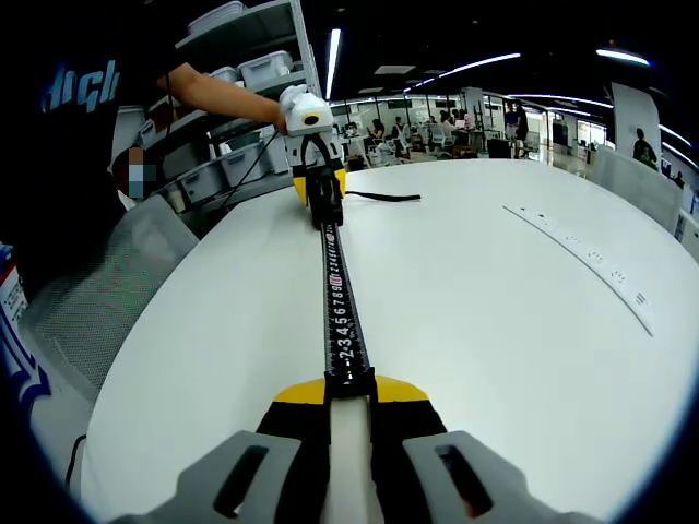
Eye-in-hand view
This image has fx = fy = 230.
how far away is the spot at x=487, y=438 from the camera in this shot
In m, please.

0.079 m

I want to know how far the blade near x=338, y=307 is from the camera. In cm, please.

16.6 cm

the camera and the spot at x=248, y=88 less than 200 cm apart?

Yes

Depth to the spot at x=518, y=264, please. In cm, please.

18.3 cm

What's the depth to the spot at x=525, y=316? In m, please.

0.135 m

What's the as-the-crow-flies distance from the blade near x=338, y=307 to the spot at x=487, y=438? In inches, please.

5.2 in

